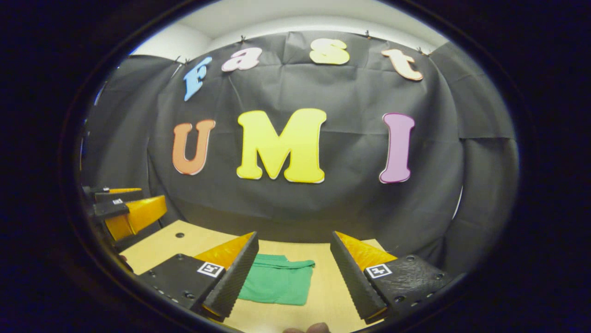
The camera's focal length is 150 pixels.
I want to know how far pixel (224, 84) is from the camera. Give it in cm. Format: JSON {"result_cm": 57.0}
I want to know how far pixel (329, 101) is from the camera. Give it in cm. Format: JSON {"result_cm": 51.5}
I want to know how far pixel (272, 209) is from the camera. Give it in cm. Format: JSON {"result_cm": 55.2}
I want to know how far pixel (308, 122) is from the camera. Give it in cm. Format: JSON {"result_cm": 52.1}
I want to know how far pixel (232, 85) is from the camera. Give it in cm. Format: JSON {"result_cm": 56.1}
